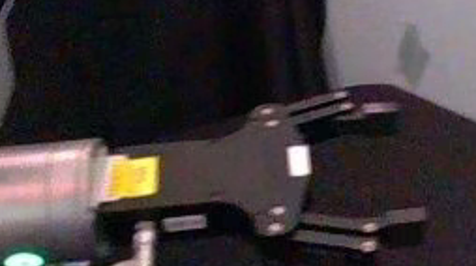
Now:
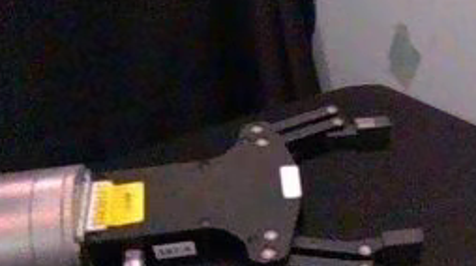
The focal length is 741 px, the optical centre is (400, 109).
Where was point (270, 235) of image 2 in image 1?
[278, 210]
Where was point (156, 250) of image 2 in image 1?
[167, 222]
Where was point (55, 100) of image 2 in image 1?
[67, 90]
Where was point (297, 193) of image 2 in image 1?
[305, 172]
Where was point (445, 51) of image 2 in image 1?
[453, 50]
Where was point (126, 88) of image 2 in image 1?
[137, 81]
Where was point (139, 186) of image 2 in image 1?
[153, 161]
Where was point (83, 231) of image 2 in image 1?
[97, 201]
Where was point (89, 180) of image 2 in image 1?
[104, 154]
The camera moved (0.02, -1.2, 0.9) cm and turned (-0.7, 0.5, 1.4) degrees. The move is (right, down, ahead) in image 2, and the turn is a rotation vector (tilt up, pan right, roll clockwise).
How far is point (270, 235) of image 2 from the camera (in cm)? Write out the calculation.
Same point in image 1: (278, 210)
Lens distortion: small
Without the rotation = (278, 210) rotated by (0.7, -0.5, -1.4) degrees = (274, 204)
Disparity in y = 204 - 235 = -31 px
Pixels from centre = 204 - 109 = 95 px
Depth = (focal length * move down - pixels from centre * move ahead) / disparity = (741 * (-1.2) - 95 * 0.9) / (-31) = (-889.2 - 85.5) / (-31) = -974.7 / (-31) = 31.4 cm
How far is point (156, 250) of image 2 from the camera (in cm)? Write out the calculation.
Same point in image 1: (167, 222)
Lens distortion: small
Without the rotation = (167, 222) rotated by (0.7, -0.5, -1.4) degrees = (163, 219)
Disparity in y = 219 - 250 = -31 px
Pixels from centre = 219 - 109 = 110 px
Depth = (focal length * move down - pixels from centre * move ahead) / disparity = (741 * (-1.2) - 110 * 0.9) / (-31) = (-889.2 - 99) / (-31) = -988.2 / (-31) = 31.9 cm
